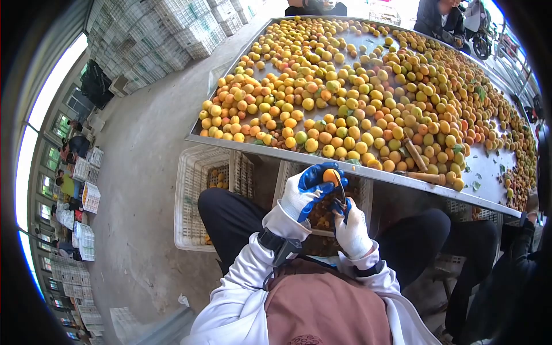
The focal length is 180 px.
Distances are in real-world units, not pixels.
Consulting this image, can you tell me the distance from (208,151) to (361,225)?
2.769 ft

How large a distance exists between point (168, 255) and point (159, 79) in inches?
94.72

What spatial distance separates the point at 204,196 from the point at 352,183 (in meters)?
0.64

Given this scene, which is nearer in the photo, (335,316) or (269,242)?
(335,316)

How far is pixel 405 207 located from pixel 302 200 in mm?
649

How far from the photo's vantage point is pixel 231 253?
0.46 meters

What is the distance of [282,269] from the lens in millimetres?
411

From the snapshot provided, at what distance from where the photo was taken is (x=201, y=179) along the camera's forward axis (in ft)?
3.27

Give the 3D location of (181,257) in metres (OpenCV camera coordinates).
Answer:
(-0.664, 0.560, 0.914)

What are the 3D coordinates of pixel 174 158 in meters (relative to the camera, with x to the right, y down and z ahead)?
(-0.863, -0.113, 1.214)

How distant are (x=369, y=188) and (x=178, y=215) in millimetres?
857

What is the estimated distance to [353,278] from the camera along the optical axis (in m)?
0.34

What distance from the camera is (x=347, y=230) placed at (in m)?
0.32

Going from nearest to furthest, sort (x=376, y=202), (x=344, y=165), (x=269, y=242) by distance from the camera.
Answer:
(x=269, y=242)
(x=344, y=165)
(x=376, y=202)

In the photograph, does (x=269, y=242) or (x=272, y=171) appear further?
(x=272, y=171)

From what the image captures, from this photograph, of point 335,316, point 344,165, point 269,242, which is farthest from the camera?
point 344,165

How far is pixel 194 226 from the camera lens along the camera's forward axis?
83.8 cm

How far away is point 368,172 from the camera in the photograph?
41.4 cm

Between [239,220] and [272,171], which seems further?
[272,171]

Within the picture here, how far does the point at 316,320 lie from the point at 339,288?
9.3 centimetres

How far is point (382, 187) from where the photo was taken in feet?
2.75

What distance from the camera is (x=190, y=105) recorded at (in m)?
1.47

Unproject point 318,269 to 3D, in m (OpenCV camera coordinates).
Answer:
(0.091, 0.252, 0.402)
